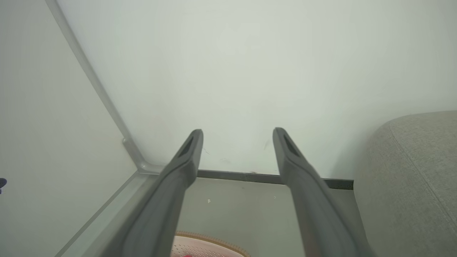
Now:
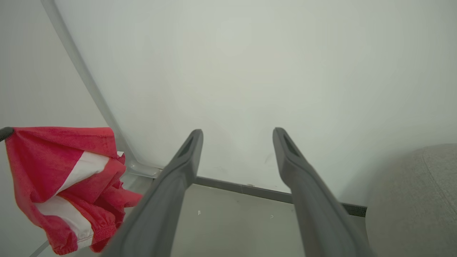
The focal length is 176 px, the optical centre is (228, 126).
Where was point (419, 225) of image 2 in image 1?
[386, 178]
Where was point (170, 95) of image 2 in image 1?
[176, 97]
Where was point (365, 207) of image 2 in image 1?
[352, 181]
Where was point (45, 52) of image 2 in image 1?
[61, 66]
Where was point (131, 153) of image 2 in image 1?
[141, 154]
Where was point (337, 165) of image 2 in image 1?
[325, 145]
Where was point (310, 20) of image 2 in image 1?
[290, 27]
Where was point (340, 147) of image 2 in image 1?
[325, 129]
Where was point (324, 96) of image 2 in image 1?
[307, 87]
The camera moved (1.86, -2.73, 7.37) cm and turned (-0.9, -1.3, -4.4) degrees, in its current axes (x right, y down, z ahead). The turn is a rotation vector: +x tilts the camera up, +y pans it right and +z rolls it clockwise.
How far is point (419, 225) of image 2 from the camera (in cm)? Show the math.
Match in image 1: (386, 178)
Lens distortion: too large to triangulate
Depth by eye ≈ 22.6 cm
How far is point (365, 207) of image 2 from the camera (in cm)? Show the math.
Match in image 1: (352, 181)
Lens distortion: small
Without the rotation = (352, 181) rotated by (0.9, 1.3, 4.4) degrees = (353, 188)
Parallax in y = 188 - 207 = -19 px
Pixels from centre = 188 - 126 = 62 px
Depth = (focal length × move down - pixels from centre × move ahead) / parallax = (176 × (-2.73) - 62 × 7.37) / (-19) = (-480.48 - 456.94) / (-19) = -937.42 / (-19) = 49.3 cm
